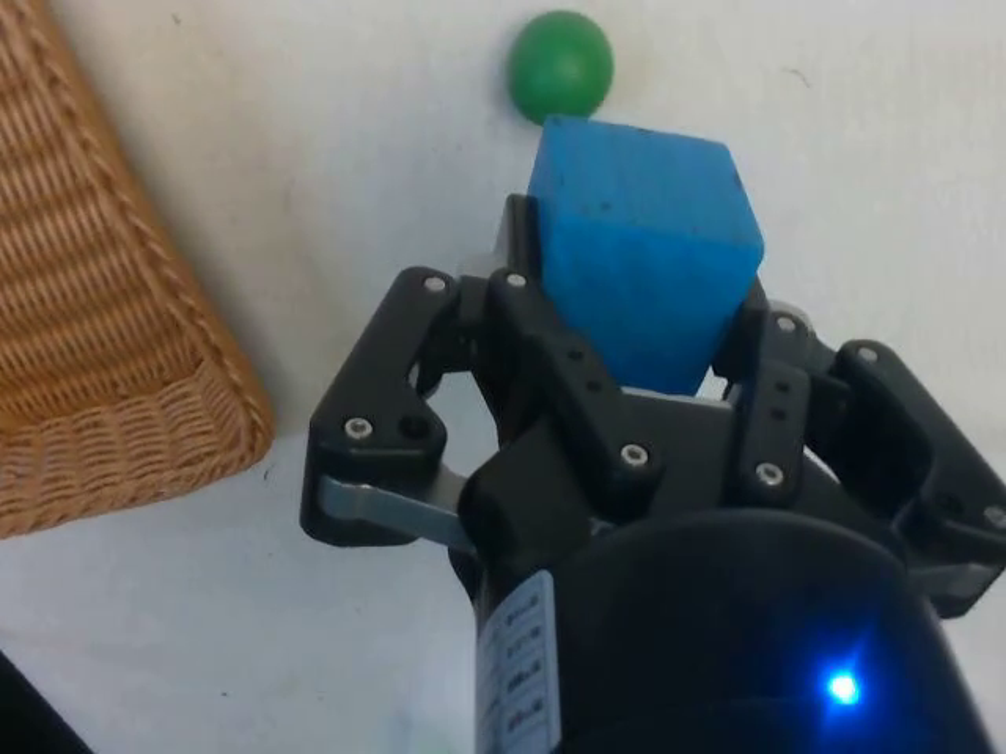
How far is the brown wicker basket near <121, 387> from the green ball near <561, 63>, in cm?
Somewhere around 27.2 cm.

